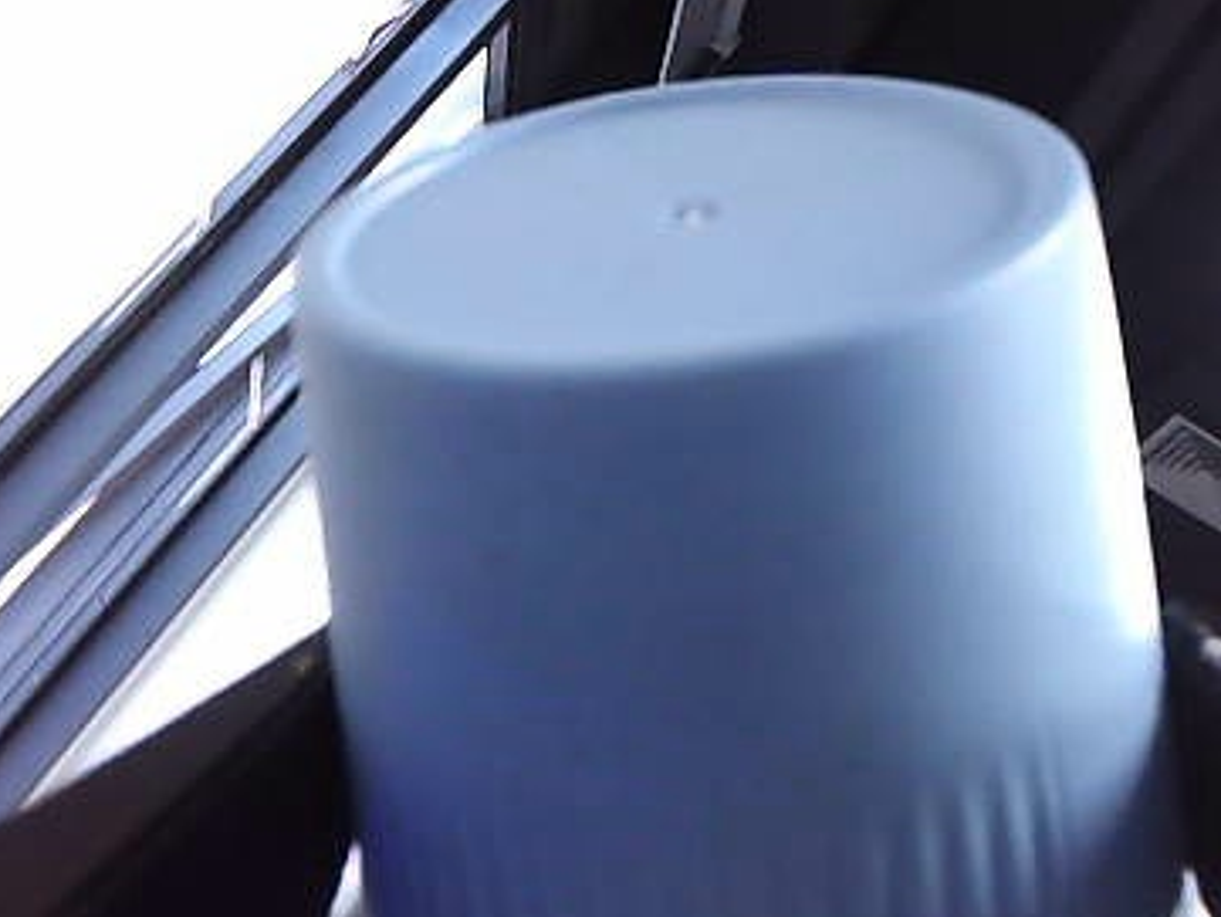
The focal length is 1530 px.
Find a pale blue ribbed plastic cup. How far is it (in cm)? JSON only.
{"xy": [739, 617], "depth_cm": 9.1}
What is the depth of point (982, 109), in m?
0.116
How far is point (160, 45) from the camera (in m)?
1.174
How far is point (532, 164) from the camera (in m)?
0.115
